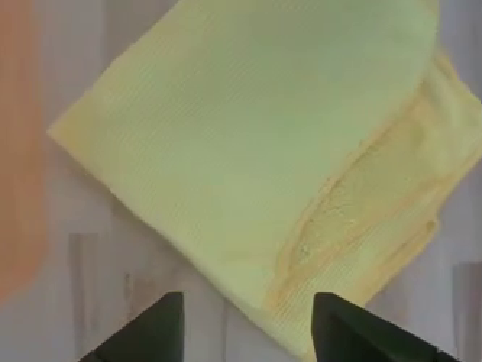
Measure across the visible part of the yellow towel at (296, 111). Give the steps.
Actual size ≈ 17.7 cm
Endpoints: (179, 0), (430, 238)
Apparent size = √((430 − 179)² + (238 − 0)²) = 346 px
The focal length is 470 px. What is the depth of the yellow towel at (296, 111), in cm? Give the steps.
Distance = focal length × actual size / apparent size = 470 × 17.7 / 346 = 24.0 cm
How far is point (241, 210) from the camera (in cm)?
22.7
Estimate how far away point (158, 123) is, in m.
0.225
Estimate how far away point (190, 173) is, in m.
0.226
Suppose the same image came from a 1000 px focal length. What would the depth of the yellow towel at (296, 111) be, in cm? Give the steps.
Distance = focal length × actual size / apparent size = 1000 × 17.7 / 346 = 51.2 cm
